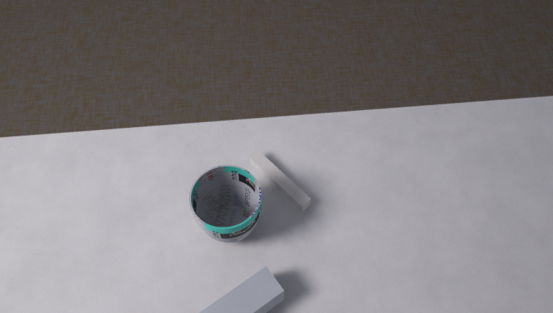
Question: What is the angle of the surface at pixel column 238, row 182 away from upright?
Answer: ~7 deg.

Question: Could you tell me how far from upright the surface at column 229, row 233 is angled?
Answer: ~2 deg.

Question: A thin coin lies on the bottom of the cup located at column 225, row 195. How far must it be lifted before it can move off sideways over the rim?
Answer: ~89 mm.

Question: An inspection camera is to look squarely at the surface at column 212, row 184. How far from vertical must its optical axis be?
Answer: ~83 deg.

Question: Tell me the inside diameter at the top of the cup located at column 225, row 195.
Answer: ~92 mm.

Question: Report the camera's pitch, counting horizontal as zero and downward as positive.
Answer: ~58 deg.

